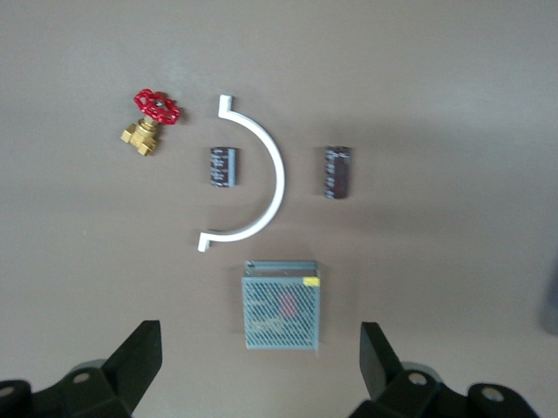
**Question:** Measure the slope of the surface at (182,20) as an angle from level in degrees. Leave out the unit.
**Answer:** 0

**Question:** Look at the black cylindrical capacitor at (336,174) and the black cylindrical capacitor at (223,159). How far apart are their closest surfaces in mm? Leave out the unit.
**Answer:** 107

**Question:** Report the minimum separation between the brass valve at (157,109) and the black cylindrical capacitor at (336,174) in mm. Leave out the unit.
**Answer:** 176

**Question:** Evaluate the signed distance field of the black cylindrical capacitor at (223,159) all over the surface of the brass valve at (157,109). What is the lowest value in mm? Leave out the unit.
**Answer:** 51

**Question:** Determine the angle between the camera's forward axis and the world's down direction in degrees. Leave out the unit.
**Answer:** 16

